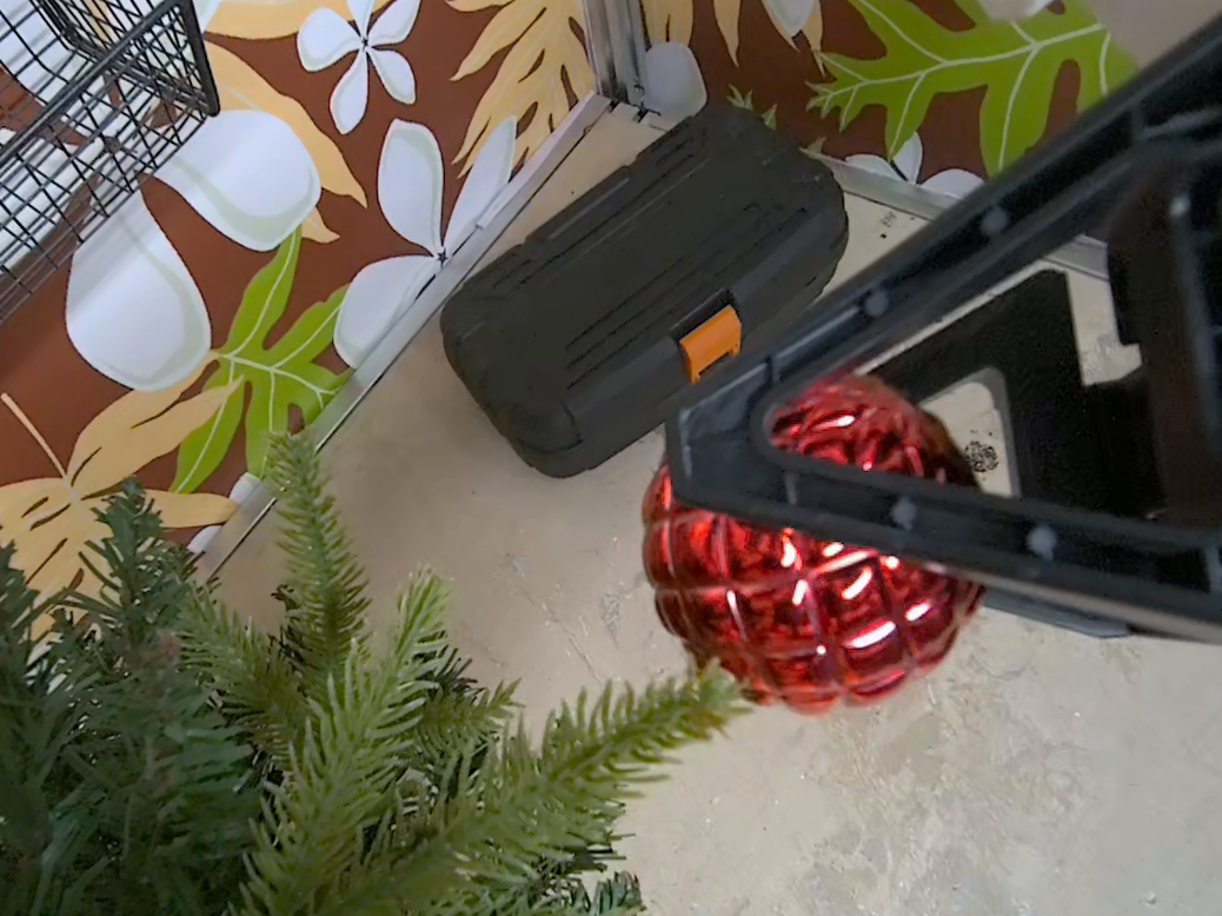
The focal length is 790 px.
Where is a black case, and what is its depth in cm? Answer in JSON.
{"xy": [646, 286], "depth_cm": 47.9}
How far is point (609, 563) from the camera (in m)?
0.48
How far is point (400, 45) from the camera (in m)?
0.53
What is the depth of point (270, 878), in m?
0.16
